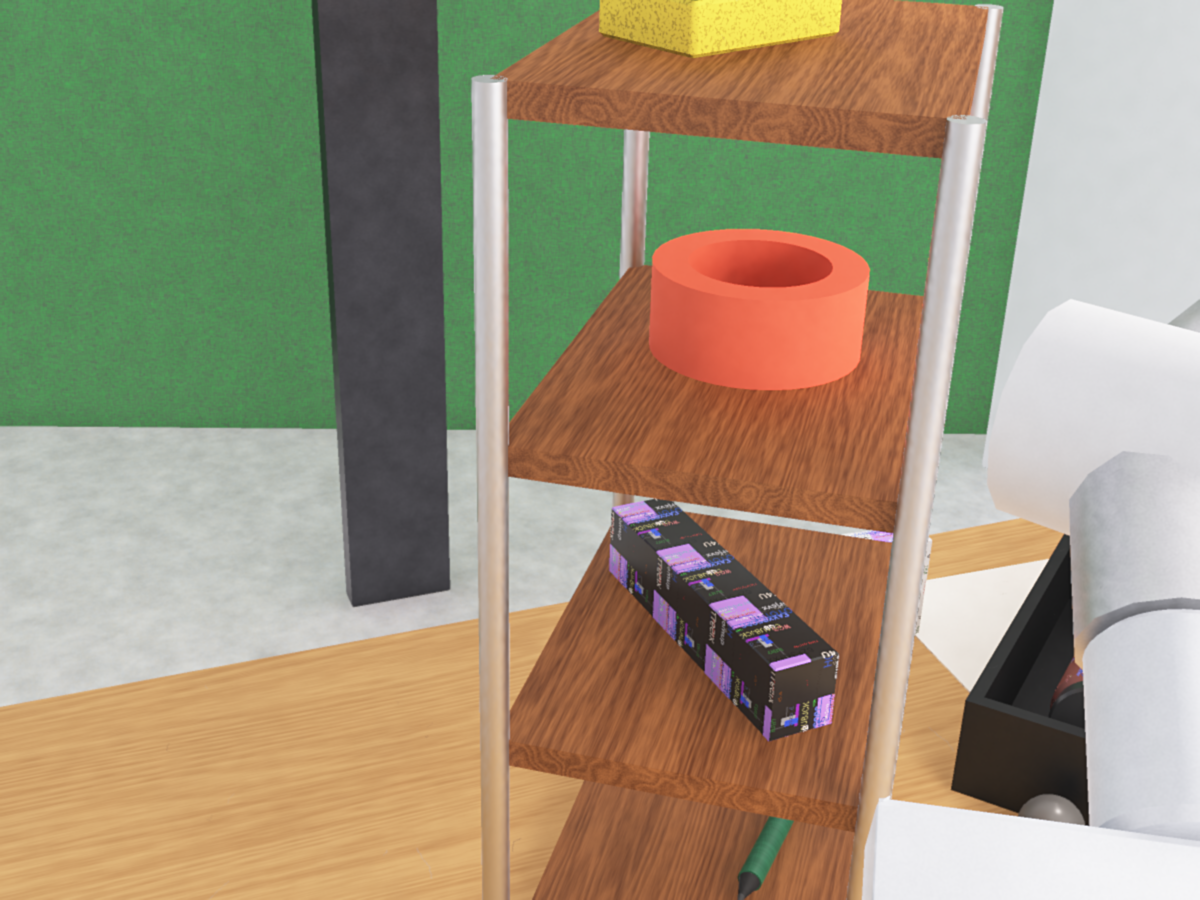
[request] Please determine whether the spot at pixel column 466, row 598 is closer to the camera than the box near column 724, row 618.
[reply] no
[request] Please determine whether the spot at pixel column 796, row 17 is closer to the camera than the spot at pixel column 1053, row 580.
[reply] yes
[request] Please determine whether the spot at pixel column 278, row 188 is closer to the camera than the spot at pixel column 757, row 673.
[reply] no
[request] Please determine whether the spot at pixel column 310, row 364 is closer to the camera than the spot at pixel column 1159, row 173.
[reply] no
[request] how far is the spot at pixel column 1053, row 580 from the box near column 724, row 618 in real life
Use centimeters.
[reply] 45 cm
[request] Length of the straight line joining the spot at pixel column 1159, row 173 and the spot at pixel column 757, row 673? Use centimeters.
[reply] 233 cm
